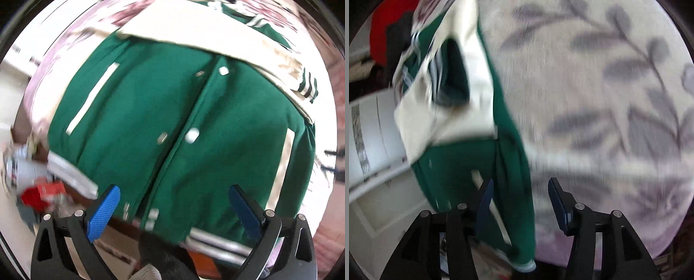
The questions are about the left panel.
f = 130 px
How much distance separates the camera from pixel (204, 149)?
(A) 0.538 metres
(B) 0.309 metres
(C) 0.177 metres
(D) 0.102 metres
(C) 0.177 metres
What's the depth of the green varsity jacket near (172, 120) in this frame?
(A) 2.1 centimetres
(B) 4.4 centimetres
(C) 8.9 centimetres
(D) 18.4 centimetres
(D) 18.4 centimetres
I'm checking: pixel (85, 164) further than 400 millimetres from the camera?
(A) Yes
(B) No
(B) No
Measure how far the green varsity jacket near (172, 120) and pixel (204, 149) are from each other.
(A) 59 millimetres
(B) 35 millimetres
(A) 59 millimetres
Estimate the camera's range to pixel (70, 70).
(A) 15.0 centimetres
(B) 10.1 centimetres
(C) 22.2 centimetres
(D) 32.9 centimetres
(C) 22.2 centimetres
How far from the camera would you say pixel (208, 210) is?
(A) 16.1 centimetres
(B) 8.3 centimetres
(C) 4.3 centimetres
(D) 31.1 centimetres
(A) 16.1 centimetres
